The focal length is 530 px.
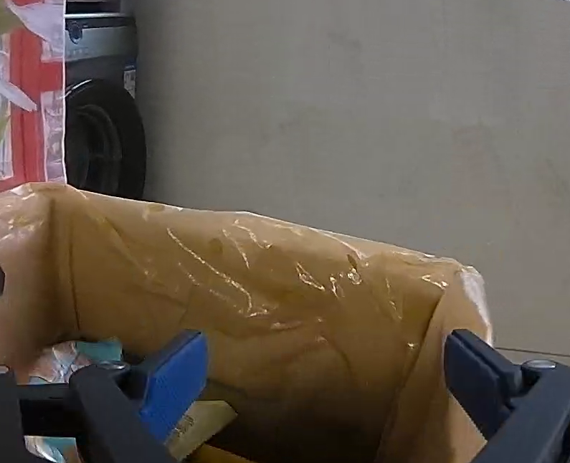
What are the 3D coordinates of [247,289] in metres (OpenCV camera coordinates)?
(-0.023, 0.035, 0.319)

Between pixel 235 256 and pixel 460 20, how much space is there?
1.116 metres

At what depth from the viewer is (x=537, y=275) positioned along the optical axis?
4.460 feet

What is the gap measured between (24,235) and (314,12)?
1.113 m

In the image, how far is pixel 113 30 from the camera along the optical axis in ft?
4.154

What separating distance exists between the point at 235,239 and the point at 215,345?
7.2 centimetres

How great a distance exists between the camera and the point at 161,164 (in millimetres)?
1495

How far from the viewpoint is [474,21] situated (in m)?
1.178

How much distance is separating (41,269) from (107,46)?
106.3cm

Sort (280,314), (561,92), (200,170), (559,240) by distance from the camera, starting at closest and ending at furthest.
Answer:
(280,314) < (561,92) < (559,240) < (200,170)

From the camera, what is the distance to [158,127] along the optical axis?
1.462 metres

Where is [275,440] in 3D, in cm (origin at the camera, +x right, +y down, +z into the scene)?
(-0.8, 13.8, 33.4)

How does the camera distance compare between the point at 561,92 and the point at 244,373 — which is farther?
the point at 561,92

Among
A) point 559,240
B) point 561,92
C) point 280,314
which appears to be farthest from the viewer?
point 559,240

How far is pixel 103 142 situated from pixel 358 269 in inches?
44.84

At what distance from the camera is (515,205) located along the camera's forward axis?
1.308 meters

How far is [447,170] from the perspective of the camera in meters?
1.322

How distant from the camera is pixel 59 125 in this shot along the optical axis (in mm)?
774

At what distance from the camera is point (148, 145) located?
148.7 cm

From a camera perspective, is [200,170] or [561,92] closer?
[561,92]

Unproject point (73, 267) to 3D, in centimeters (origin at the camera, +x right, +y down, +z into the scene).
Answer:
(-15.1, 2.6, 36.0)

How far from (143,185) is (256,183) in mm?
312

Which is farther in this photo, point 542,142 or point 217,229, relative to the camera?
point 542,142
